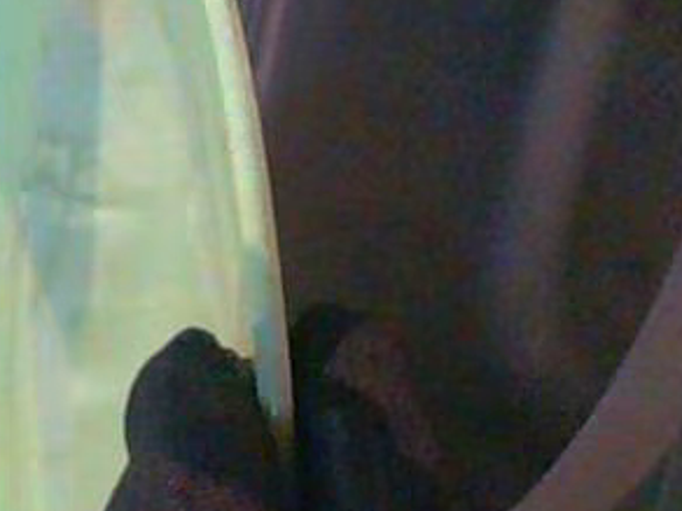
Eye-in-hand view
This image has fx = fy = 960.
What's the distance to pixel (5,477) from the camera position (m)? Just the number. 0.22
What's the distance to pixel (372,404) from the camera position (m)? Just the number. 0.08
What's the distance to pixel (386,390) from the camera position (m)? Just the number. 0.08
